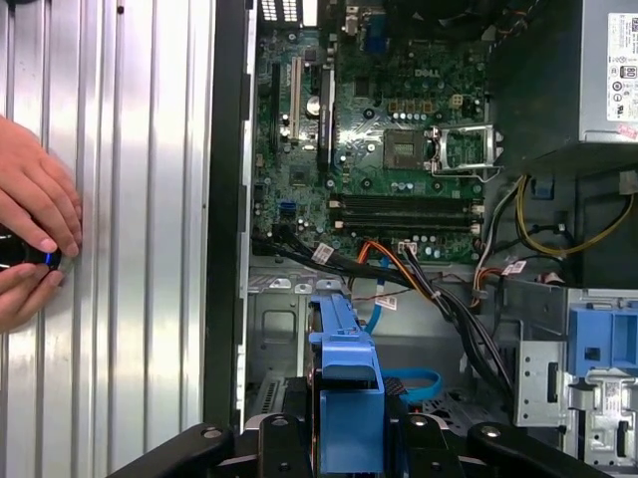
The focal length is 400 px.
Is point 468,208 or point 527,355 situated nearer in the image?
point 527,355

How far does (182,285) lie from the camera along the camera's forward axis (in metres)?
0.438

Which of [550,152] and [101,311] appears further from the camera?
[101,311]

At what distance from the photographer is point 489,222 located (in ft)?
1.404

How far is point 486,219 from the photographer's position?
429 mm

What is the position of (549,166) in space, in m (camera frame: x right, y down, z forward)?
(0.221, -0.073, 0.371)

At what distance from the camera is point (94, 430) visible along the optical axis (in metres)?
0.436

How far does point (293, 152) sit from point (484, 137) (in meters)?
0.203

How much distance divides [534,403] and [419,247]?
184mm

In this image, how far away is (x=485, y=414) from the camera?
15.35 inches

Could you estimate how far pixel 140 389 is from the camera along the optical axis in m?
0.437

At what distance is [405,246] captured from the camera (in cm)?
39.8

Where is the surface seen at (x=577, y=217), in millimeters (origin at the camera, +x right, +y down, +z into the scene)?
(285, -28, 428)

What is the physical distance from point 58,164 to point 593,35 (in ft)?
1.663

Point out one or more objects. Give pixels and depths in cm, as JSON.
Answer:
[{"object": "blue rail", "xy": [344, 383], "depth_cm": 13.2}]

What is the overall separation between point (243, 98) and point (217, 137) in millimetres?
33

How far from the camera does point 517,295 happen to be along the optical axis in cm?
34.7

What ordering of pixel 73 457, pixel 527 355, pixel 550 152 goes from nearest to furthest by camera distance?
pixel 527 355 < pixel 550 152 < pixel 73 457
